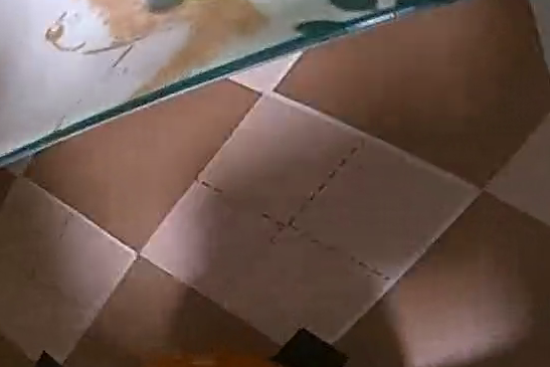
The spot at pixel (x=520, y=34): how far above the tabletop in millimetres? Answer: 0 millimeters.
